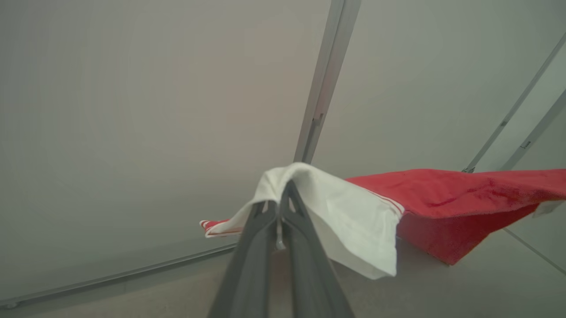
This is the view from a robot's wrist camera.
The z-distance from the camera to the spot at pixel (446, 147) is 91.3 cm.
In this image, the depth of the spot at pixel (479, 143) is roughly 104.8 cm.
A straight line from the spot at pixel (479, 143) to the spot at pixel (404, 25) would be 94.9 cm long.
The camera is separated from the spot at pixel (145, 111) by 34.9 cm.
